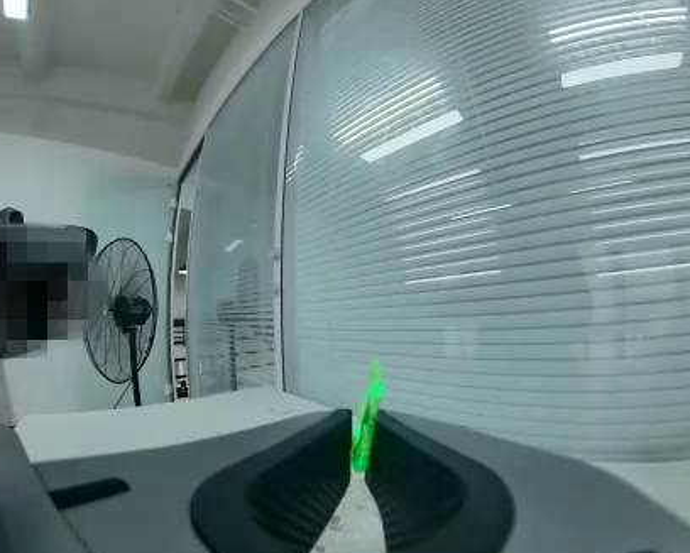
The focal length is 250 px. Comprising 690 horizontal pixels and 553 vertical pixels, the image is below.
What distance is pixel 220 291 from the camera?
0.99 meters

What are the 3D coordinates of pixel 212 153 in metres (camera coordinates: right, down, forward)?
(-0.738, -0.689, 1.270)

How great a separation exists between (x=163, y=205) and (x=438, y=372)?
240.0 cm

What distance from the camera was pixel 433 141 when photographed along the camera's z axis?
1.414ft

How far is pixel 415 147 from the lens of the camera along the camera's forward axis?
0.46 metres

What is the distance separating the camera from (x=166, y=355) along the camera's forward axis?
5.930ft

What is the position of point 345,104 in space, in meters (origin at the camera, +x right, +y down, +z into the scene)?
(-0.001, -0.449, 0.598)

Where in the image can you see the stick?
[364,430]

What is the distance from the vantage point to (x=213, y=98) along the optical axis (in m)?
1.47

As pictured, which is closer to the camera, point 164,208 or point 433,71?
point 433,71

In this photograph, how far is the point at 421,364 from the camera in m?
0.42

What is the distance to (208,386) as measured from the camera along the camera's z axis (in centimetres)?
107.6

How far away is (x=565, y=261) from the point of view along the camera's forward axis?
28.3 cm

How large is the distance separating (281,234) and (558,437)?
75.2cm

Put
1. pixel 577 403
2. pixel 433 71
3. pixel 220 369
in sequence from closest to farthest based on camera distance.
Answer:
pixel 577 403
pixel 433 71
pixel 220 369

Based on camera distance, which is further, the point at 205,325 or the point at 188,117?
the point at 188,117

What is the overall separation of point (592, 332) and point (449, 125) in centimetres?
40.9

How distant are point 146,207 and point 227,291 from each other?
1608 millimetres
